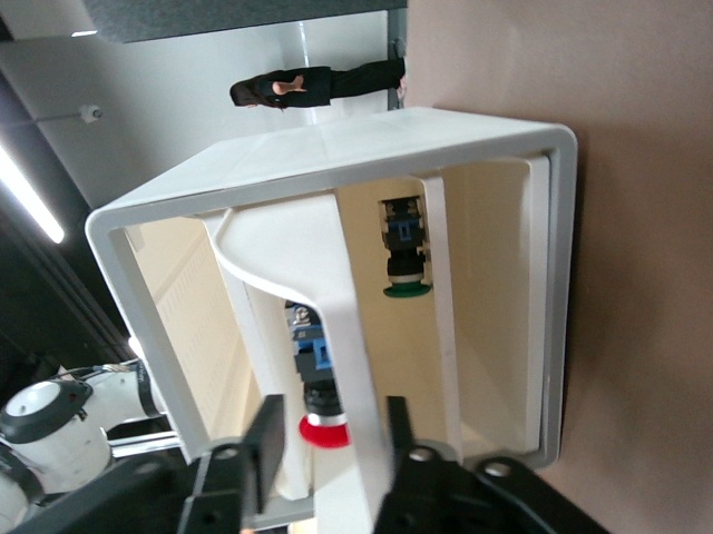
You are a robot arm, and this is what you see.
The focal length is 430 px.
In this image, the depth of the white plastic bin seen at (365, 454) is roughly 0.20 meters.
